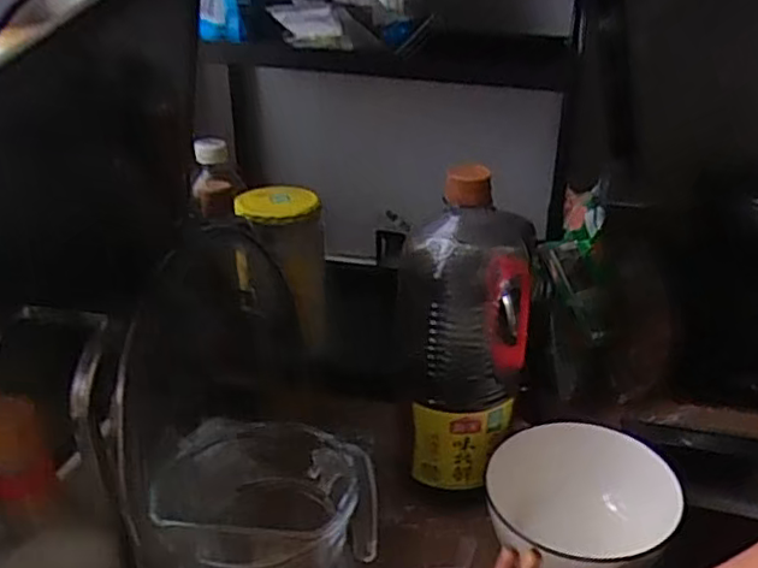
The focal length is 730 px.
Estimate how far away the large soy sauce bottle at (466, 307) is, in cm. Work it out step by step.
Opposite edges: (474, 163), (450, 492)
Actual span ≈ 26.8 cm
Span in the image = √((474 - 450)² + (492 - 163)²) = 330 px
Distance = focal length × actual span / span in the image = 730 × 26.8 / 330 = 59.3 cm
